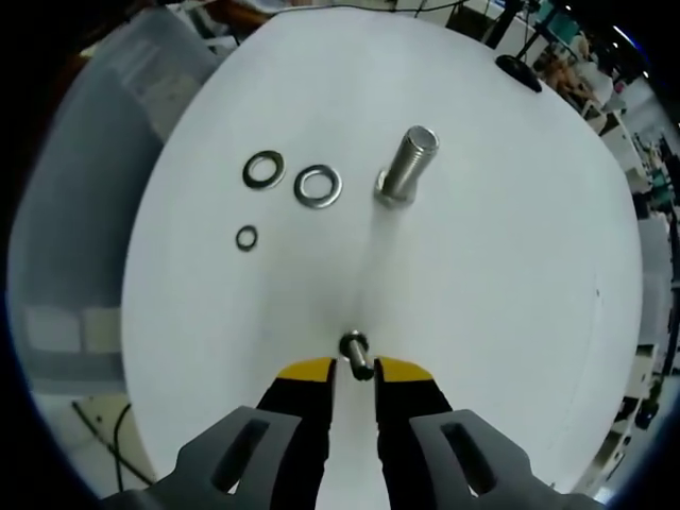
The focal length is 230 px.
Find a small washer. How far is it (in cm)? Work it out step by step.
Location: (315, 202)
Endpoints: (294, 187), (341, 187)
Apparent span = 341 - 294 = 47 px
Physical span: about 3.5 cm
Depth = focal length * physical span / apparent span = 230 * 3.5 / 47 = 17.1 cm
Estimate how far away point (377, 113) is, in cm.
17.2
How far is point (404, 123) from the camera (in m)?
0.172
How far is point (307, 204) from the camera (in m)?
0.156
